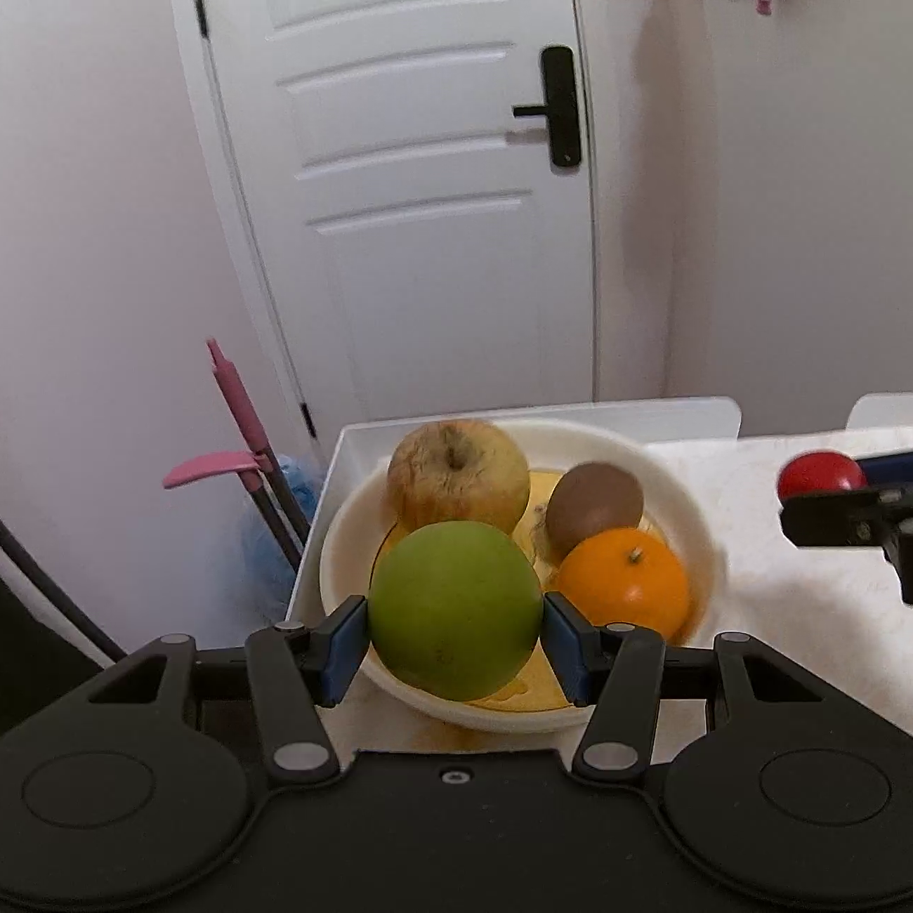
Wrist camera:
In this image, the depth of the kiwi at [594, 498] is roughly 26 cm.
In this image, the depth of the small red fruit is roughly 15 cm.
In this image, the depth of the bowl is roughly 29 cm.
